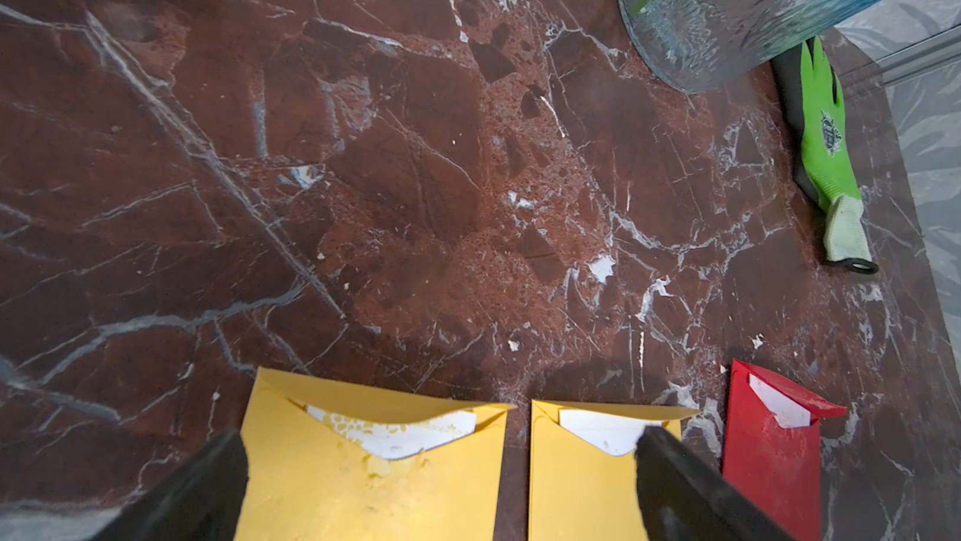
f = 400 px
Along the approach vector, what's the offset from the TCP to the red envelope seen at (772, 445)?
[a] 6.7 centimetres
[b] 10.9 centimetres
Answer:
b
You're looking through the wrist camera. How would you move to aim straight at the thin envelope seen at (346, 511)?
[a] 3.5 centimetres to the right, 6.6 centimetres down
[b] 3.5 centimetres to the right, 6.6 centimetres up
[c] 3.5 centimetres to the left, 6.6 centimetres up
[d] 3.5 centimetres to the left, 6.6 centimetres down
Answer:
d
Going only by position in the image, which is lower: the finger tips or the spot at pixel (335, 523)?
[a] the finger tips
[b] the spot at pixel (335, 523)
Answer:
b
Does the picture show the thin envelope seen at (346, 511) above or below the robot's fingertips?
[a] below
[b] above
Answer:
a
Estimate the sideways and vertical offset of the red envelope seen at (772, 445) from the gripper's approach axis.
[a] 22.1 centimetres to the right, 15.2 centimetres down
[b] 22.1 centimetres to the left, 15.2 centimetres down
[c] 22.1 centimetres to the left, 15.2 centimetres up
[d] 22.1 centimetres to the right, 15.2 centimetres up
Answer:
a
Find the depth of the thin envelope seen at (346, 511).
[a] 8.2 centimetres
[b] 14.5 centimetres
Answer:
b
